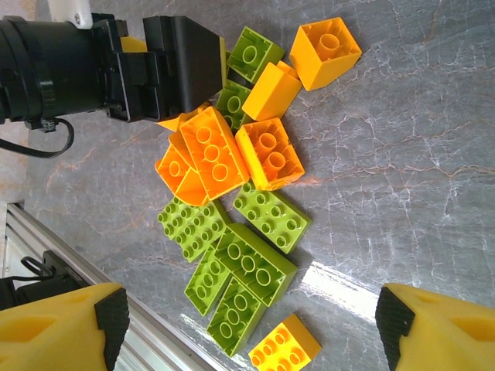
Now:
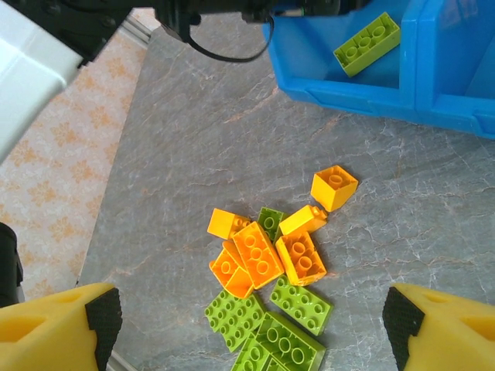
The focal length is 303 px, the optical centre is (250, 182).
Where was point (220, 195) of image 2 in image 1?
hidden
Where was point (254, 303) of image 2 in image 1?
[213, 211]
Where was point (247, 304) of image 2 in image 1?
[205, 213]
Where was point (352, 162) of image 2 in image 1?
[358, 15]
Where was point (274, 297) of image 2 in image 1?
[238, 205]
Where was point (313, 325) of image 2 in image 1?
[284, 243]
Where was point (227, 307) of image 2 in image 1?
[182, 214]
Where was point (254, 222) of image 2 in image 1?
[210, 108]
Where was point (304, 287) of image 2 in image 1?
[275, 192]
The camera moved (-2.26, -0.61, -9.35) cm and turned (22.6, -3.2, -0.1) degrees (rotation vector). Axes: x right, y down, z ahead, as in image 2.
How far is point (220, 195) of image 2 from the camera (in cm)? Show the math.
Same point in image 1: hidden, so can't triangulate
Depth: about 43.3 cm
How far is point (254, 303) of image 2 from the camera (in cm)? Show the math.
Same point in image 1: (213, 211)
Lens distortion: small
Without the rotation = (213, 211) rotated by (-22.6, 3.2, 0.1) degrees = (227, 343)
Disparity in y = 343 - 303 = 40 px
Pixels from centre = 343 - 182 = 161 px
Depth = (focal length * move down - pixels from centre * move ahead) / disparity = (303 * (-0.61) - 161 * (-9.35)) / 40 = (-184.83 - (-1505.35)) / 40 = 1320.52 / 40 = 33.0 cm
